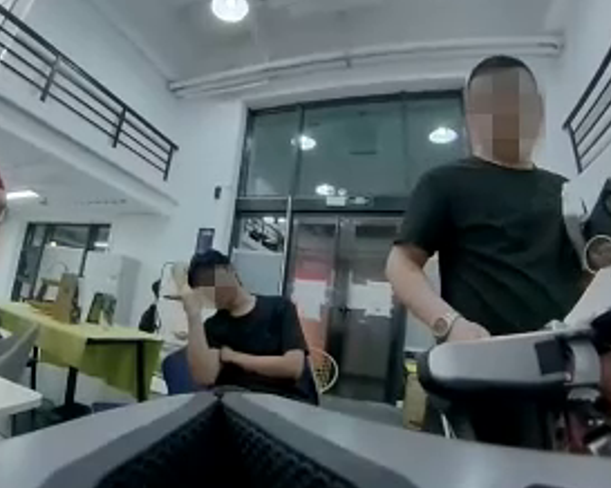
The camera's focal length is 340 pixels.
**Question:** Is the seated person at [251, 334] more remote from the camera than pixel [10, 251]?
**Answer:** nope

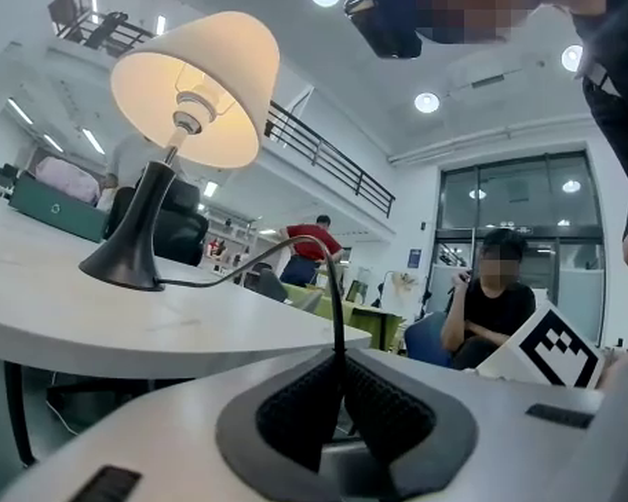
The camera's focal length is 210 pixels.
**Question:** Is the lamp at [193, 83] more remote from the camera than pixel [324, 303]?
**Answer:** nope

